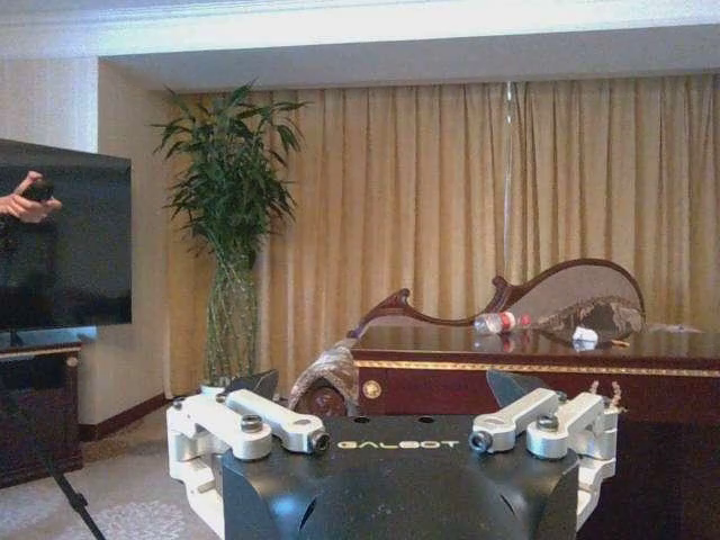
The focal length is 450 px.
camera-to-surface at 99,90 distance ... 264 cm
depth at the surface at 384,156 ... 321 cm
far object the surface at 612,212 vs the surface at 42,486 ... the surface at 612,212
